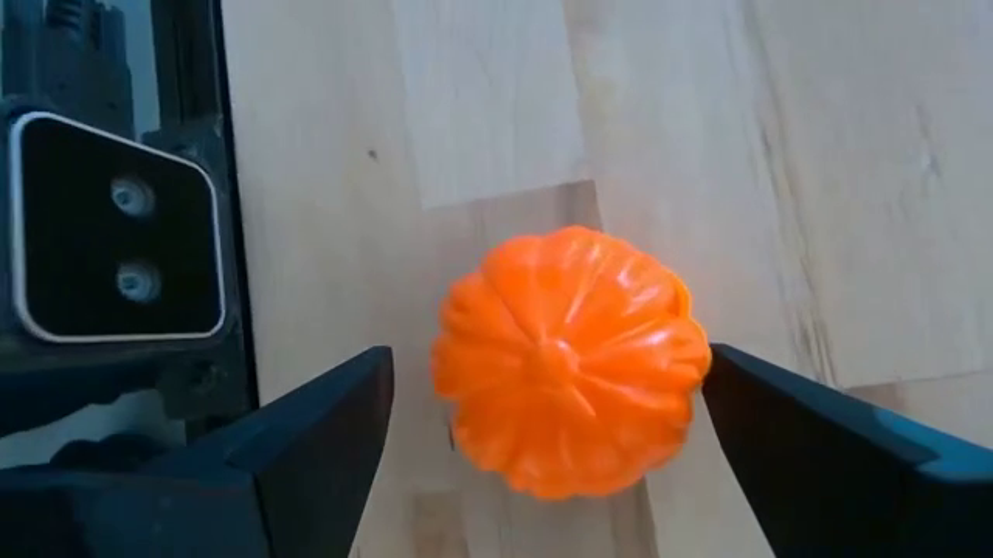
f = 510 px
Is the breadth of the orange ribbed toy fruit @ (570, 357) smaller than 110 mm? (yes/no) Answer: Yes
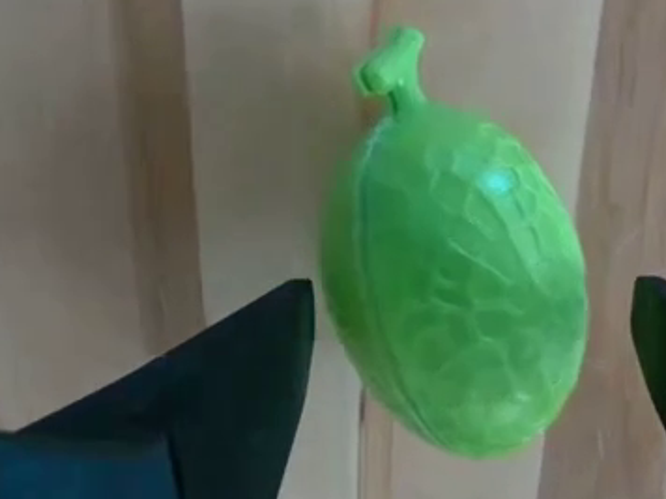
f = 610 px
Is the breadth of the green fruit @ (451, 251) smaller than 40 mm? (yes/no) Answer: No
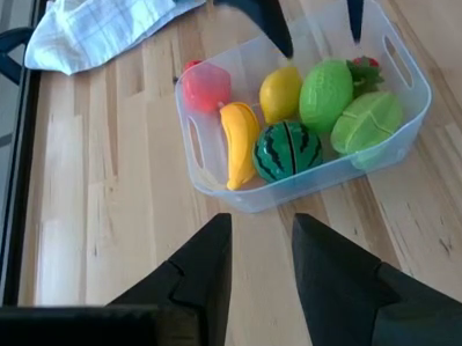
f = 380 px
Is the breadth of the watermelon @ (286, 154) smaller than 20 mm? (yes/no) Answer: No
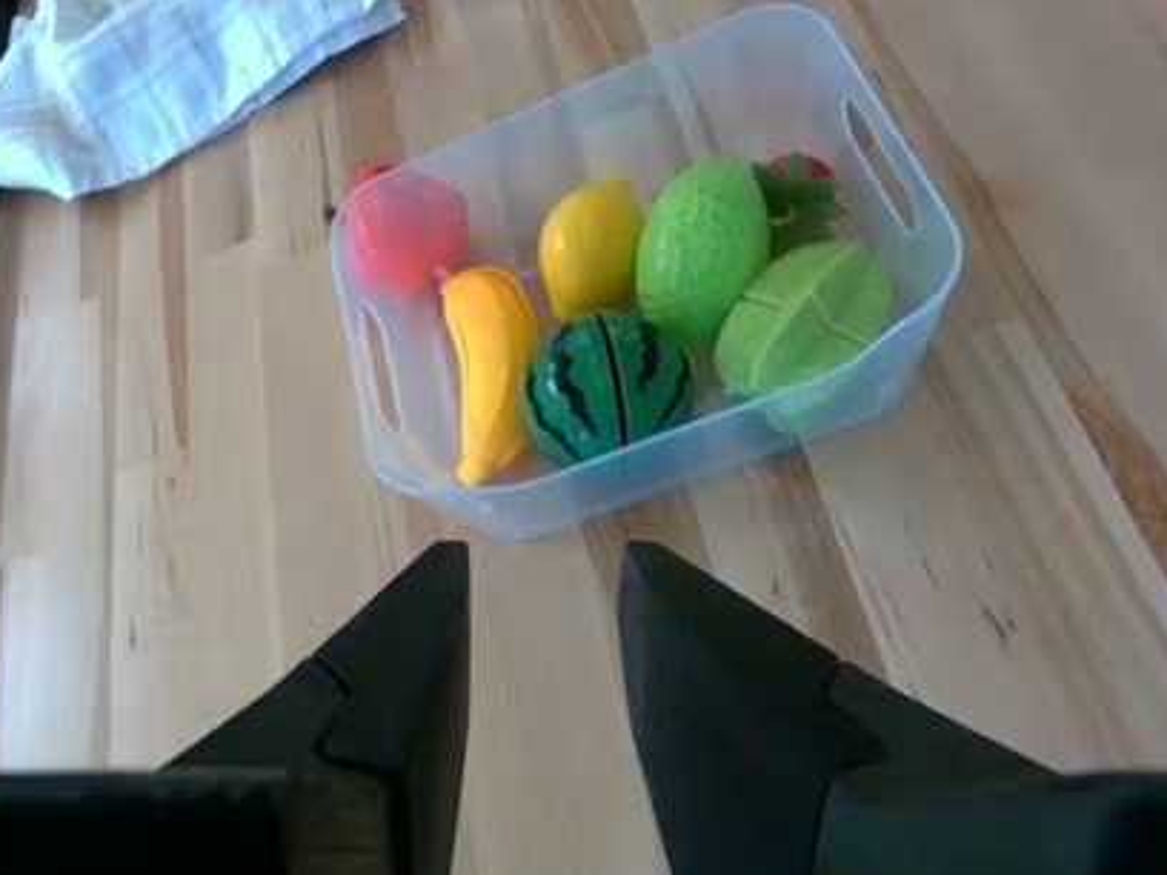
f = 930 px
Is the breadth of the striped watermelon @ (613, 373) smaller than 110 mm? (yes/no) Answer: Yes
